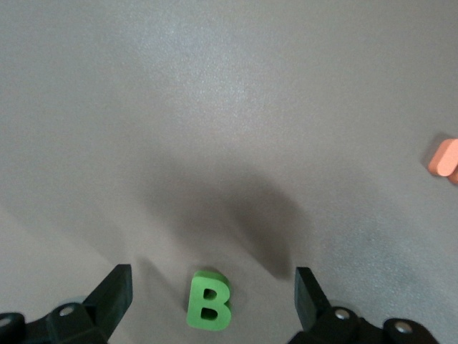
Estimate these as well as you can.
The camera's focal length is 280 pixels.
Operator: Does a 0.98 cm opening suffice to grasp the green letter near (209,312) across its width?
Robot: no
